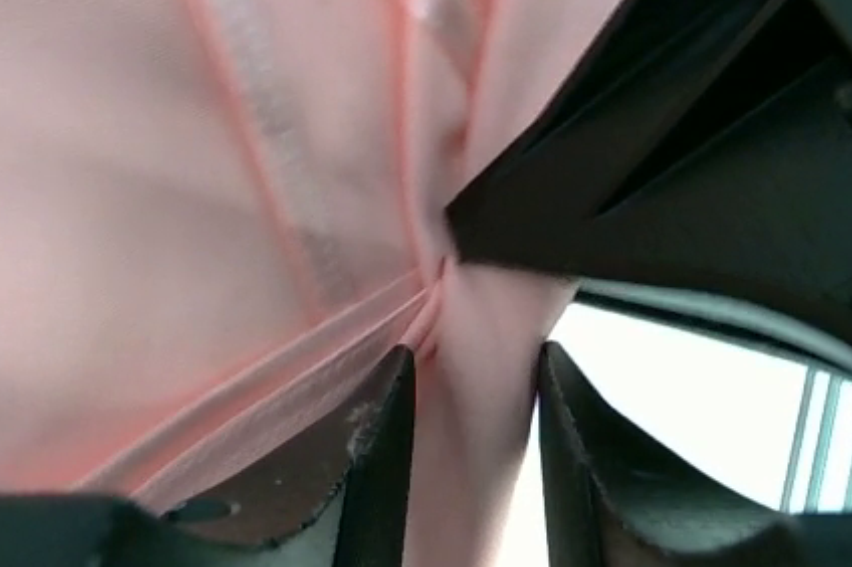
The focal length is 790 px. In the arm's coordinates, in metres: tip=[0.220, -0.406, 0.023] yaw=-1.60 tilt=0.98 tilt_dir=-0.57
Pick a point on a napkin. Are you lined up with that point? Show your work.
Napkin: pixel (228, 97)
Spot straight below the gripper: (440, 349)
Error right in the picture: about -0.040 m
Error up in the picture: about 0.047 m
Picture right, in the arm's axes = (cos(yaw), sin(yaw)) = (cos(-1.60), sin(-1.60)) = (-0.029, -1.000)
Picture up, in the arm's axes = (-sin(yaw), cos(yaw)) = (1.000, -0.029)
Move = error right * picture right + error up * picture up = -0.040 * (-0.029, -1.000) + 0.047 * (1.000, -0.029) = (0.048, 0.039) m
New position = tip + move = (0.220, -0.406) + (0.048, 0.039) = (0.268, -0.367) m
Length of the move = sqrt(0.048^2 + 0.039^2) = 0.062 m
Lined up (within 0.02 m)? 0.062 >= 0.02, so no
